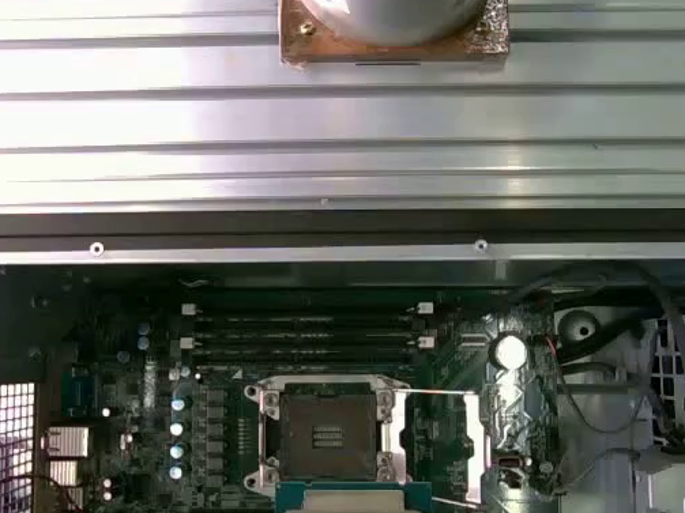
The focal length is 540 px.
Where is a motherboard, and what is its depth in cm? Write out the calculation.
Location: (199, 388)
Edges: (48, 439), (557, 438)
Size in pixels = sqrt((557 - 48)^2 + (439 - 438)^2) = 509 px
Real size ≈ 30.1 cm
Depth = focal length * real size / size in pixels = 540 * 30.1 / 509 = 31.9 cm
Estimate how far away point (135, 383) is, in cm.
33.6
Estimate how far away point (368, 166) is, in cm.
37.0
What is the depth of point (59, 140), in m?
0.373
